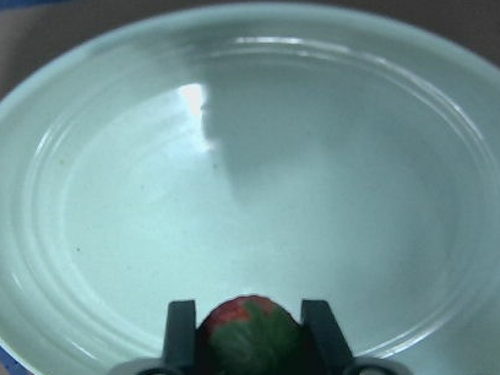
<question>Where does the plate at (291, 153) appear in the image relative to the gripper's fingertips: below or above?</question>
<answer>above</answer>
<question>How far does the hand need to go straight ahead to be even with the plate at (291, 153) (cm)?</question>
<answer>2.2 centimeters</answer>
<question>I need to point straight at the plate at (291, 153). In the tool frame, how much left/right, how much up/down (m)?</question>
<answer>right by 0.012 meters, then up by 0.047 meters</answer>
